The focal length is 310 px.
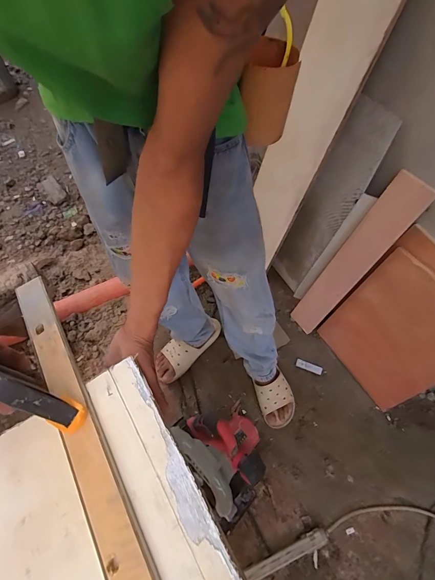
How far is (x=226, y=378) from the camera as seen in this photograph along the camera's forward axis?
101.3 centimetres

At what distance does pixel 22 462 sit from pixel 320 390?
2.666 ft

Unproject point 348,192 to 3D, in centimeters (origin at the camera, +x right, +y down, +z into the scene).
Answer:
(35.0, -26.3, 82.5)

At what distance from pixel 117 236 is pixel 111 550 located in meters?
0.461

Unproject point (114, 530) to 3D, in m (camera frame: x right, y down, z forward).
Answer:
(-0.101, 0.236, 0.302)

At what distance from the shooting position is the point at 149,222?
36.8 cm

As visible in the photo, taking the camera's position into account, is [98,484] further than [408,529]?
No

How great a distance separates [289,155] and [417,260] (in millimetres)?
423

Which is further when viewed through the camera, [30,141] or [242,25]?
[30,141]

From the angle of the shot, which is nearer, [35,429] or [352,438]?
[35,429]

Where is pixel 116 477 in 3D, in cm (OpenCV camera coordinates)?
(-10.7, 20.0, 32.7)

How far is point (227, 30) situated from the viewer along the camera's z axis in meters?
0.191

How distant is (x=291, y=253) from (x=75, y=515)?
36.90 inches

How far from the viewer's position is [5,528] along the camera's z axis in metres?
0.320

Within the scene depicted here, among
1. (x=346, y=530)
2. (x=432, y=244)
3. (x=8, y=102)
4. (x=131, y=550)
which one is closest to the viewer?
(x=131, y=550)

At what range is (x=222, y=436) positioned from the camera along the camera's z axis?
0.779 metres

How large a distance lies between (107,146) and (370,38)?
0.592 meters

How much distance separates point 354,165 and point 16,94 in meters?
2.348

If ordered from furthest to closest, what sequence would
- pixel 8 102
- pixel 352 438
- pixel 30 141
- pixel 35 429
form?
pixel 8 102 → pixel 30 141 → pixel 352 438 → pixel 35 429

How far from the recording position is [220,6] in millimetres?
175

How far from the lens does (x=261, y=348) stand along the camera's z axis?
0.831m

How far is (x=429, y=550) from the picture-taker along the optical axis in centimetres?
73.1

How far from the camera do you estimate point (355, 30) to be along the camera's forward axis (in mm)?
642
